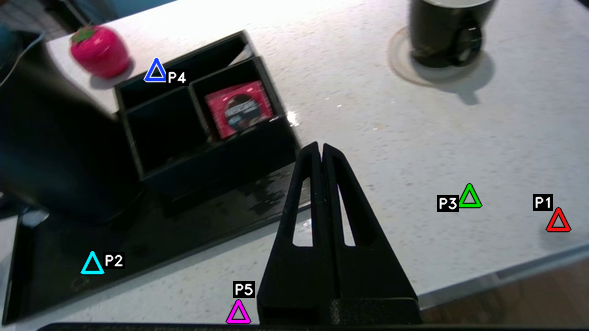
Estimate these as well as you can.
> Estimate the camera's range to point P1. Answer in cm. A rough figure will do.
approximately 28 centimetres
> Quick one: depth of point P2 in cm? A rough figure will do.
approximately 34 centimetres
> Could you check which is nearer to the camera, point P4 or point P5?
point P5
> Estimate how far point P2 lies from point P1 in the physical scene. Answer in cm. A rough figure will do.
approximately 49 centimetres
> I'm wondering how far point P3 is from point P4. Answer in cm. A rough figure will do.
approximately 37 centimetres
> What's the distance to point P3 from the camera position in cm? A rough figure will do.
approximately 31 centimetres
